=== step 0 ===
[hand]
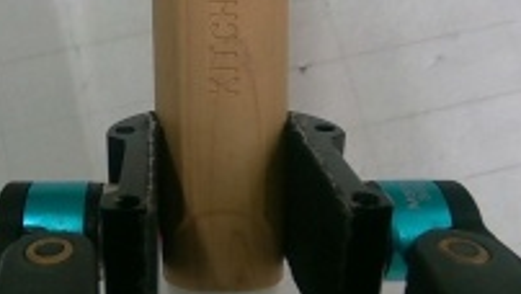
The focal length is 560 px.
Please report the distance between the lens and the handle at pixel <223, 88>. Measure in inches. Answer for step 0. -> 3.4
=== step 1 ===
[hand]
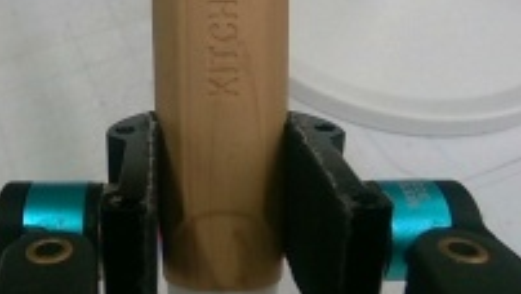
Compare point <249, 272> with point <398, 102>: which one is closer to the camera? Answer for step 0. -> point <249, 272>
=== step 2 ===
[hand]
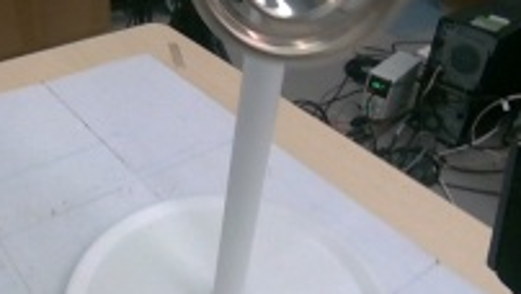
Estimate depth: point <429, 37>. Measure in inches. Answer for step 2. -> 95.5
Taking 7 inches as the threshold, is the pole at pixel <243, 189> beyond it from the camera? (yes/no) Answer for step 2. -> yes
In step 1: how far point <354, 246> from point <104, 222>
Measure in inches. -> 1.3
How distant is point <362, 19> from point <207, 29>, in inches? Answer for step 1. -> 8.1
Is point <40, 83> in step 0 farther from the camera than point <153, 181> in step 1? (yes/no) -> yes
